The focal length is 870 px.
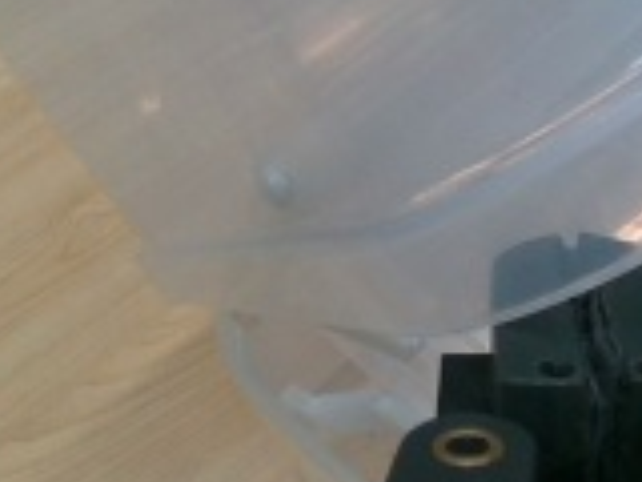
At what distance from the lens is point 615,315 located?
0.089 m

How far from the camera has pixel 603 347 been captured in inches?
3.38

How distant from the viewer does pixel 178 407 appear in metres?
0.327

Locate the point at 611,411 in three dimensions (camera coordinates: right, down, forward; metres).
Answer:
(0.028, 0.016, 0.079)

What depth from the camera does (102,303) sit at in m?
0.353

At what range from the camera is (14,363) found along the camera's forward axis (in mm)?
343

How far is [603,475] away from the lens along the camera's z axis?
80mm

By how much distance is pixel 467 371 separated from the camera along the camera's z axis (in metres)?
0.094

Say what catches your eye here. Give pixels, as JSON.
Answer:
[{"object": "raised lid", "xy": [471, 18]}]

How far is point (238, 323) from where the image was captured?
1.122 ft
